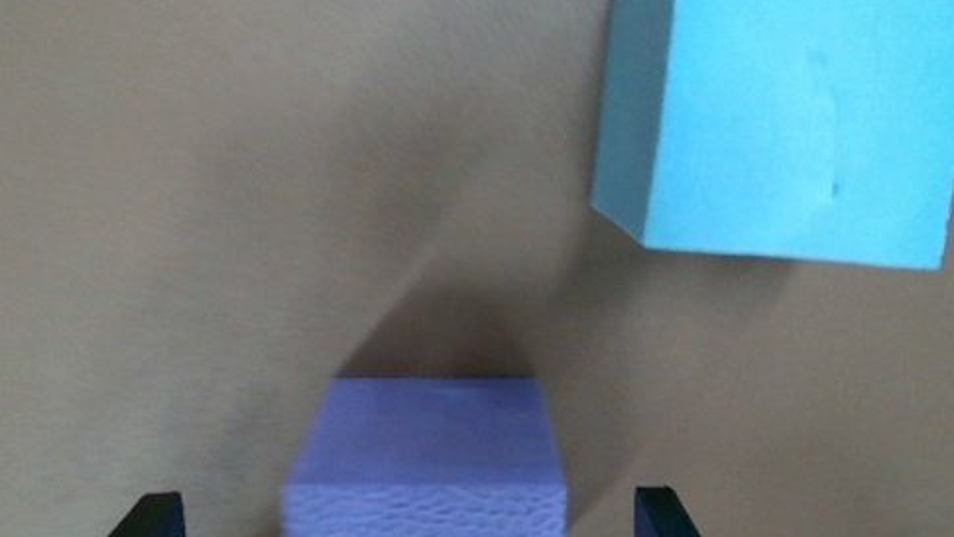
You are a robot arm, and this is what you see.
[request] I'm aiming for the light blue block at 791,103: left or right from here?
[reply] right
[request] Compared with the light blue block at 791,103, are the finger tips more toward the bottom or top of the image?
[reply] bottom
